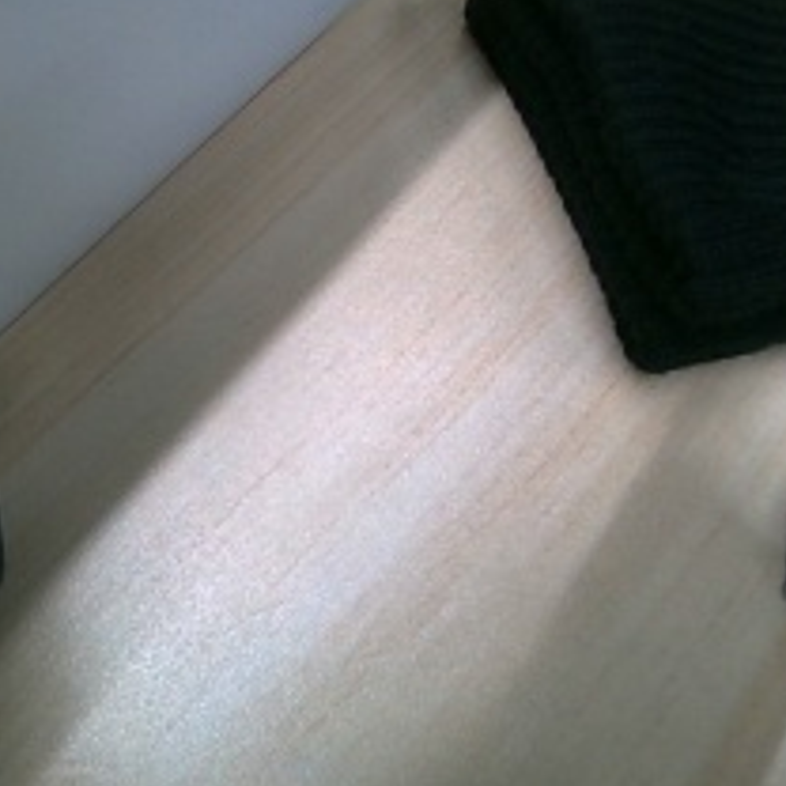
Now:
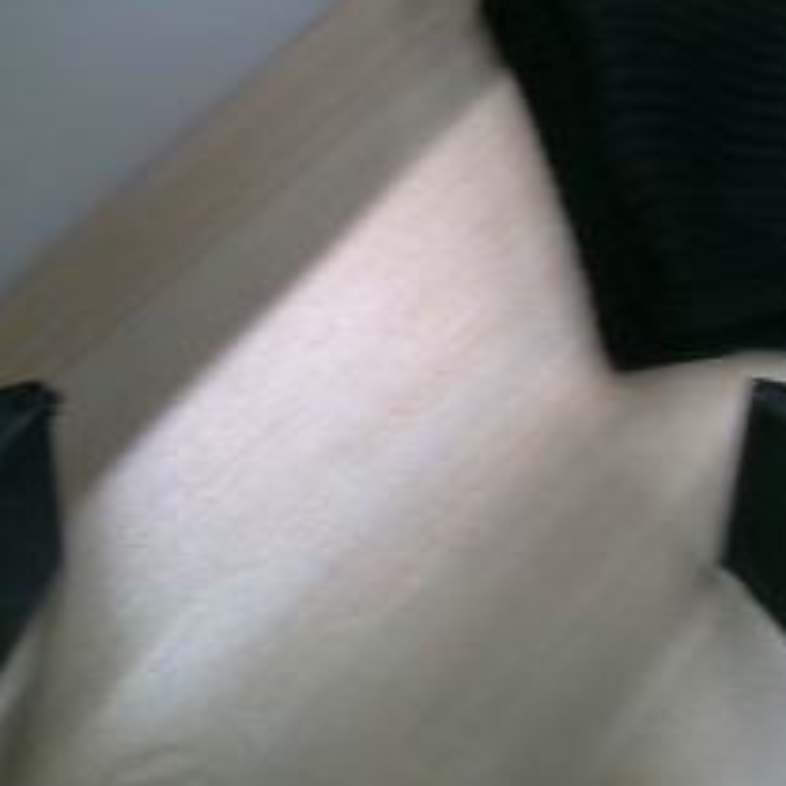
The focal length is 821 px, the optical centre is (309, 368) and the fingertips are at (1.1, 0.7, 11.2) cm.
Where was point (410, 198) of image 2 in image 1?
[411, 217]
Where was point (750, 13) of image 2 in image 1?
[747, 3]
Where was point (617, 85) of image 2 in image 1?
[616, 78]
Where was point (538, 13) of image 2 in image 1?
[527, 21]
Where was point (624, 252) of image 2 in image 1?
[639, 248]
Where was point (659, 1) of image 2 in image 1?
out of view
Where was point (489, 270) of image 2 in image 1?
[498, 282]
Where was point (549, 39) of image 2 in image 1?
[539, 46]
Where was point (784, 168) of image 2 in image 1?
out of view
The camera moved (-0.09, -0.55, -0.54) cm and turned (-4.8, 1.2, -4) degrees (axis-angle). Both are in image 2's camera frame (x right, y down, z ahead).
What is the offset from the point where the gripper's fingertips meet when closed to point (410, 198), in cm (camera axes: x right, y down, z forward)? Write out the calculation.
Same point in image 1: (411, 217)
Lens distortion: small
With the camera's turn undone = (411, 217) rotated by (4.8, -1.2, 4) degrees = (408, 152)
Disparity in y = 152 − 198 = -46 px
Pixels from centre = 152 − 368 = -216 px
Depth = (focal length × move down − pixels from centre × move ahead) / disparity = (821 × (-0.55) − (-216) × (-0.54)) / (-46) = (-451.55 − 116.64) / (-46) = -568.19 / (-46) = 12.4 cm
Right of the camera = (x − centre x) × depth / focal length = (410 − 309) × 12.4 / 821 = 1.5 cm
Down from the camera = (y − centre y) × depth / focal length = (198 − 368) × 12.4 / 821 = -2.6 cm
From the fingertips = (right, down, depth) − fingertips = (1.5, -2.6, 12.4) − (1.1, 0.7, 11.2) = (0.4, -3.3, 1.2) cm
Between the fingers? no
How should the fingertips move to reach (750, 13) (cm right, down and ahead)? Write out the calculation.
Same point in image 1: (747, 3)
Lens distortion: small
With the camera's turn undone = (747, 3) rotated by (4.8, -1.2, 4) degrees = (770, -45)
Disparity in y = -45 − 13 = -58 px
Pixels from centre = -45 − 368 = -413 px
Depth = (focal length × move down − pixels from centre × move ahead) / disparity = (821 × (-0.55) − (-413) × (-0.54)) / (-58) = (-451.55 − 223.02) / (-58) = -674.57 / (-58) = 11.6 cm
Right of the camera = (x − centre x) × depth / focal length = (750 − 309) × 11.6 / 821 = 6.2 cm
Down from the camera = (y − centre y) × depth / focal length = (13 − 368) × 11.6 / 821 = -5.0 cm
From the fingertips = (right, down, depth) − fingertips = (6.2, -5.0, 11.6) − (1.1, 0.7, 11.2) = (5.1, -5.7, 0.4) cm
Between the fingers? no
